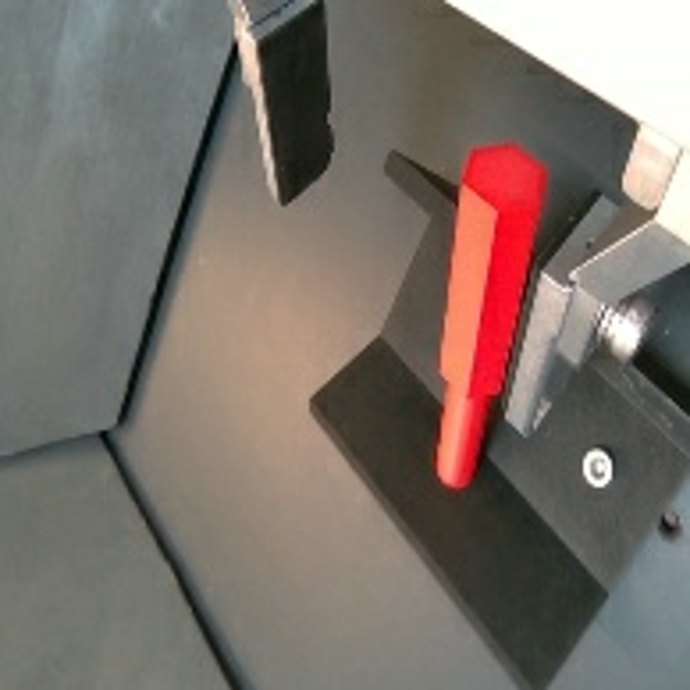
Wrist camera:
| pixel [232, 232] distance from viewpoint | 314 millimetres |
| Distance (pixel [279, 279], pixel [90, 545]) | 185 millimetres |
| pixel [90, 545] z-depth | 352 millimetres |
